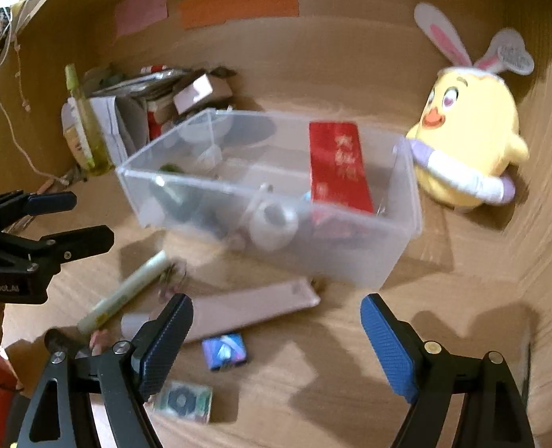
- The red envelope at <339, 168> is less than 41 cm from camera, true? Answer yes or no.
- Yes
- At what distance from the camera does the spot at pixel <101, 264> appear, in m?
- 0.209 m
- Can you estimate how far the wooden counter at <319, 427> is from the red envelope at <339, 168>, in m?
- 0.218 m
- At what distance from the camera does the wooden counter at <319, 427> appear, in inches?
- 4.3 in
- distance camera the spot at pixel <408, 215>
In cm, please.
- 15.2 cm
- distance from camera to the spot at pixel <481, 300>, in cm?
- 16.0 cm
